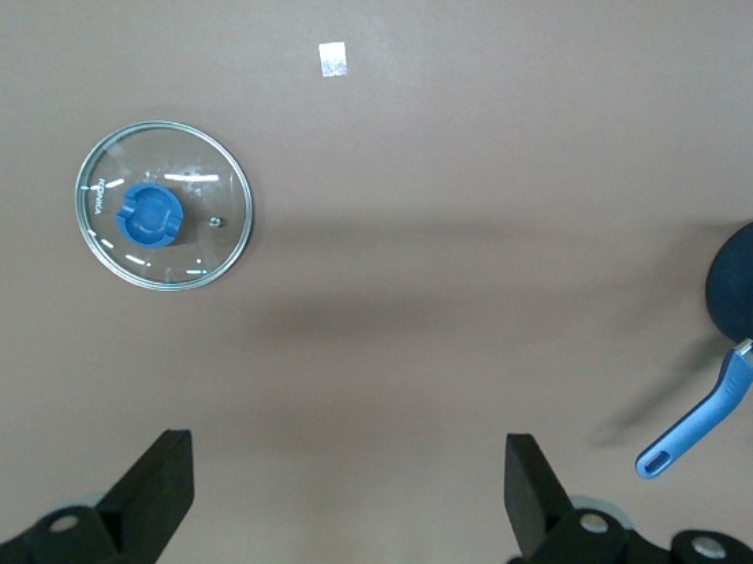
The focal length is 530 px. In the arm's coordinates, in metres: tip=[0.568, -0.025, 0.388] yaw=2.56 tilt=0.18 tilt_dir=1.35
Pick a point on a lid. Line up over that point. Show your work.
Lid: pixel (164, 202)
Going straight down, the gripper lands at: (350, 205)
Offset right in the picture ~ -0.179 m
Offset up in the picture ~ 0.015 m
Picture right, in the arm's axes = (cos(yaw), sin(yaw)) = (cos(2.56), sin(2.56)) = (-0.836, 0.549)
Picture up, in the arm's axes = (-sin(yaw), cos(yaw)) = (-0.549, -0.836)
Move = offset right * picture right + offset up * picture up = -0.179 * (-0.836, 0.549) + 0.015 * (-0.549, -0.836) = (0.141, -0.111) m
Target = tip + move = (0.568, -0.025) + (0.141, -0.111) = (0.709, -0.136) m
Length of the move = sqrt(0.141**2 + (-0.111)**2) = 0.179 m
Lined up to begin with (within 0.02 m)? 0.179 >= 0.02, so no
